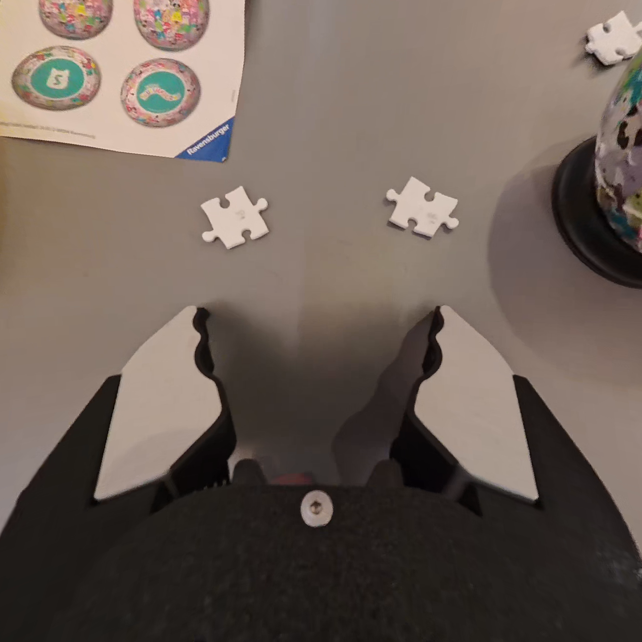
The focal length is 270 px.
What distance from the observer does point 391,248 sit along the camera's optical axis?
0.14 metres

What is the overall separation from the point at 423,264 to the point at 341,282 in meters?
0.04

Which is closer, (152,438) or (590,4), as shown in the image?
(152,438)

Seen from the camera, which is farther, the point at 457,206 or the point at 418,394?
the point at 457,206

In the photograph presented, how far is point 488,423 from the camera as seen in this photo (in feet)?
0.22

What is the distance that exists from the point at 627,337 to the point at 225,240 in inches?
8.34

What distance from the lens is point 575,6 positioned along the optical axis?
0.541 ft

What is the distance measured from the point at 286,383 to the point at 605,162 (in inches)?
6.46

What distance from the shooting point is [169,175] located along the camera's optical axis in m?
0.15

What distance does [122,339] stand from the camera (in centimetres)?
13.6

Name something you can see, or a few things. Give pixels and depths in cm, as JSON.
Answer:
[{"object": "black round stand", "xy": [583, 225], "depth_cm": 13.9}, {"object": "colourful puzzle ball", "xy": [622, 152], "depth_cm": 10.0}, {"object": "printed instruction sheet", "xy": [114, 69], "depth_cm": 15.7}]

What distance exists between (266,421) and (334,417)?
0.108 feet

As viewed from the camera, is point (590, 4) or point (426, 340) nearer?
point (426, 340)

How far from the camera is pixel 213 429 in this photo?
67 mm

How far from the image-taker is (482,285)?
14.0 centimetres

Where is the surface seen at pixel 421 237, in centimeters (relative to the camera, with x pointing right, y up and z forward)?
(5.4, 4.5, 14.4)

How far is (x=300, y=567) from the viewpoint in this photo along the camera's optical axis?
0.04 m

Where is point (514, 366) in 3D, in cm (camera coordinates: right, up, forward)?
(9.7, -2.3, 13.4)
